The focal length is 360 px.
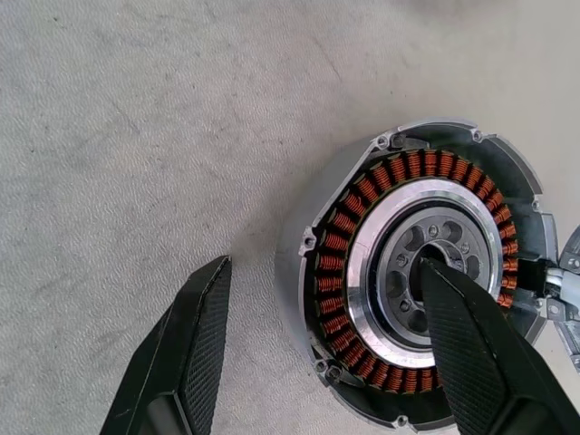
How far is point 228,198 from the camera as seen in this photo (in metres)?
0.110

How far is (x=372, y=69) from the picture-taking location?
135 millimetres

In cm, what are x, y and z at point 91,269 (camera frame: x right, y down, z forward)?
(-5.2, 1.4, 9.5)

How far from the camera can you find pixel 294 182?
4.66 inches

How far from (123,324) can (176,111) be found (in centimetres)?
6.2

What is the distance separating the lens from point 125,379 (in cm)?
6.5

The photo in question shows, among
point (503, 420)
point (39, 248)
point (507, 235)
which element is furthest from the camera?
point (507, 235)

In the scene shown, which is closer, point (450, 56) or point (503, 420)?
point (503, 420)

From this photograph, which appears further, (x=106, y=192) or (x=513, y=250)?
(x=513, y=250)

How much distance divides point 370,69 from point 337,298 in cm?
8.7

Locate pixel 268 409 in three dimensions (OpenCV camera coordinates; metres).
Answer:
(-0.006, 0.062, 0.116)

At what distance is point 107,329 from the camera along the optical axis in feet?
0.314

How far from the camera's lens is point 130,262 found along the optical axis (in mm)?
99

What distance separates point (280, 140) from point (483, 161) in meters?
0.074

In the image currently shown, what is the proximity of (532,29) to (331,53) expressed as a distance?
0.393 ft

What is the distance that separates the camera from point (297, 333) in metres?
0.101

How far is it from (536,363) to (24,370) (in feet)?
0.374

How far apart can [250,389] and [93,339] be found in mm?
49

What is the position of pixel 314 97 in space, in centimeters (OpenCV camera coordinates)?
(1.0, -4.1, 12.4)

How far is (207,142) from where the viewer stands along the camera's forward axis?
10.8 cm

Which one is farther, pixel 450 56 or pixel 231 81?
pixel 450 56

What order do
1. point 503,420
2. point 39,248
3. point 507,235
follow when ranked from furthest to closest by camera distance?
point 507,235
point 39,248
point 503,420

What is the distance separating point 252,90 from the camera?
0.115 metres
